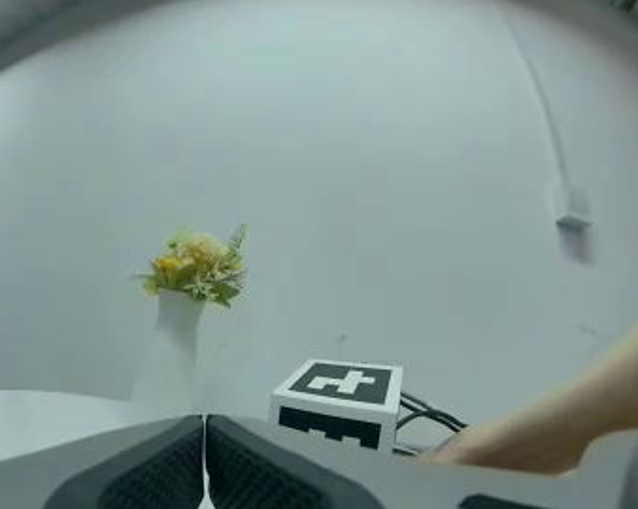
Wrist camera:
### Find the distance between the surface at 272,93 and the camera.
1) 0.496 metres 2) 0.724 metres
2

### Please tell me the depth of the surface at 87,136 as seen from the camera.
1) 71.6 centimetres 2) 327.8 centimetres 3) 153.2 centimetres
1

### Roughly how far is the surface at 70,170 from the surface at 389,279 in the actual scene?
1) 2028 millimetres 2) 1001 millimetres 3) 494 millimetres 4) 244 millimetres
2

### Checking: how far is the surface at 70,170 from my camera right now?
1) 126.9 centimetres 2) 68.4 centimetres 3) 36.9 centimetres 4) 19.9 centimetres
2

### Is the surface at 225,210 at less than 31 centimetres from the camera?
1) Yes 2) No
2

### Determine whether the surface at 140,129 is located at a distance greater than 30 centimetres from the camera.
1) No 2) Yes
2

